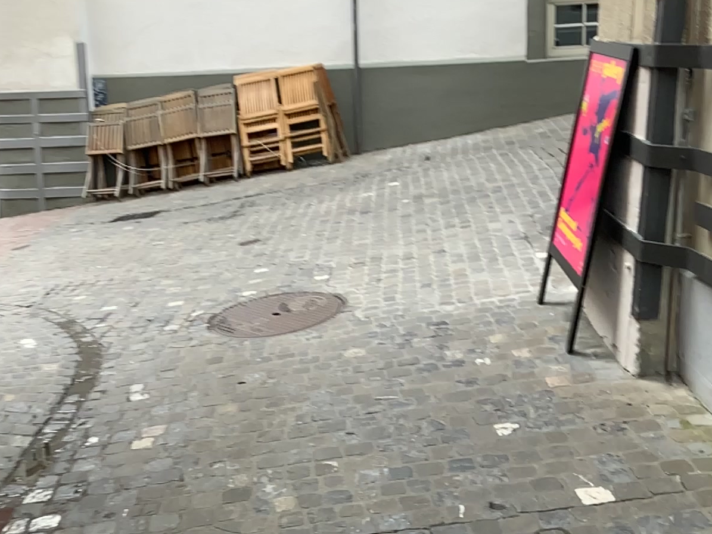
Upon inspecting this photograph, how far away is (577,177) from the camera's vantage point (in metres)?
3.90

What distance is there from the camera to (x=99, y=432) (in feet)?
12.0

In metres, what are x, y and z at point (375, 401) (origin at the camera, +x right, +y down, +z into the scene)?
(0.07, 0.51, 3.63)

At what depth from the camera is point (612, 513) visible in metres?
2.73

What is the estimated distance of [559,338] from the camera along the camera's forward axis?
13.0ft

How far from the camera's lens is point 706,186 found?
309cm

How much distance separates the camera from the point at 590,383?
3.53 m

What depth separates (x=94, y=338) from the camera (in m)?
4.78

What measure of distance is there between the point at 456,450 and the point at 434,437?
0.13 metres

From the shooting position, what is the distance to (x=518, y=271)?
4845 mm

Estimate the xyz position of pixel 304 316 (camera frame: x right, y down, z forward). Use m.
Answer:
(-0.25, 0.24, 4.63)

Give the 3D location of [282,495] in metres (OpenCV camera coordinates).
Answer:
(-0.24, 0.73, 3.03)

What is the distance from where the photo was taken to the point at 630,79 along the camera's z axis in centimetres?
341
